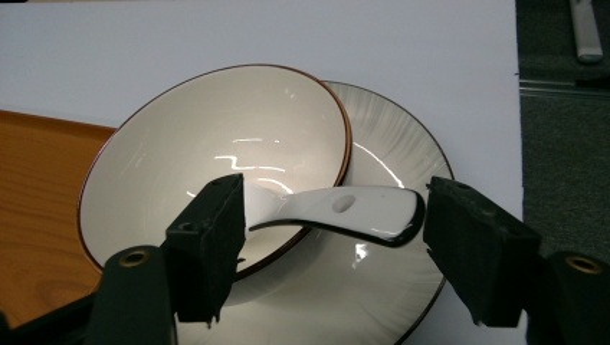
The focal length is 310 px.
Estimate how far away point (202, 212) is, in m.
0.07
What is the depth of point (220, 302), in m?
0.08
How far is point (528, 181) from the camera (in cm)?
94.9
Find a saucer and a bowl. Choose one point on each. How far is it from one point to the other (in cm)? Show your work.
Saucer: at (357, 299), depth ~ 14.6 cm
Bowl: at (252, 120), depth ~ 16.7 cm
Difference across the image ~ 10.2 cm
Depth difference = 16.7 - 14.6 = 2.1 cm
Straight-line distance = sqrt(difference across the image**2 + depth difference**2) = sqrt(10.2**2 + 2.1**2) = 10.4 cm
